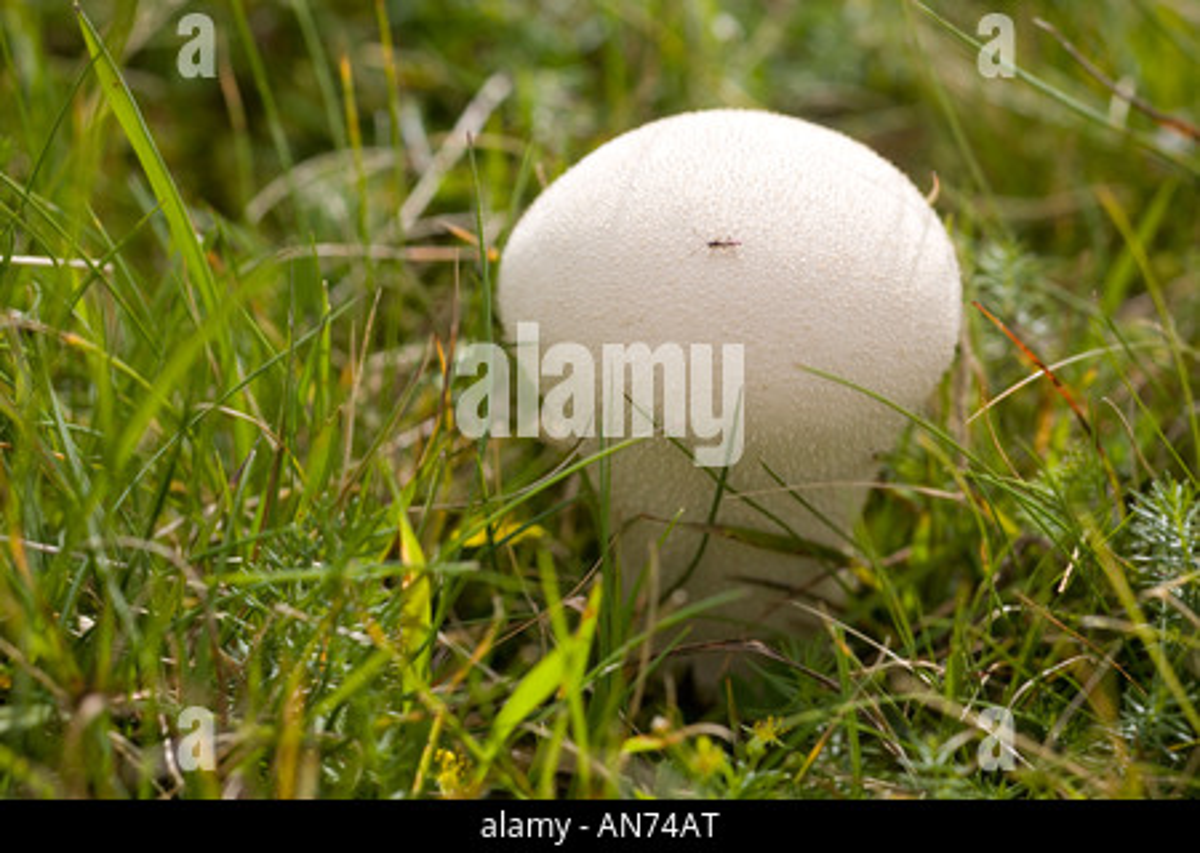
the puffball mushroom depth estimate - 25.5 cm
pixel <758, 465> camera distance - 27.4 cm
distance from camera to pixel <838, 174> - 26.7 cm
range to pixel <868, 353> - 26.1 cm
